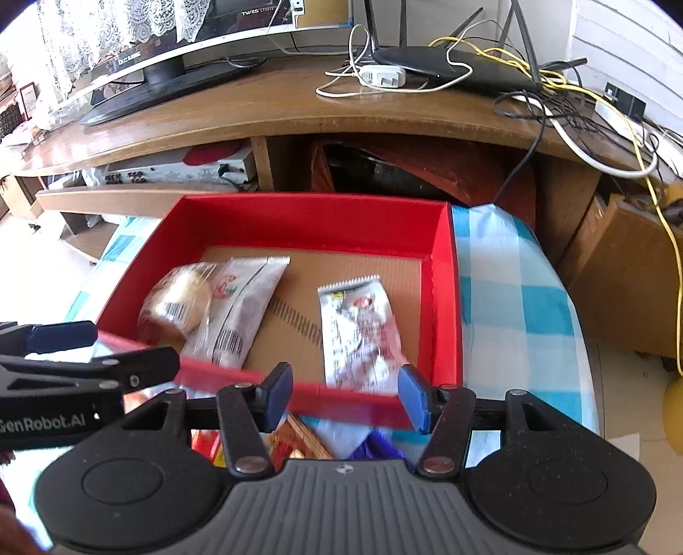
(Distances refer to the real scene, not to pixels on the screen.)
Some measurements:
* **line length the point at 476,221 to the point at 512,320:** 12 centimetres.
* **the point at 202,62 depth from viewpoint:** 58 centimetres.
* **depth of the point at 191,471:** 5 centimetres.
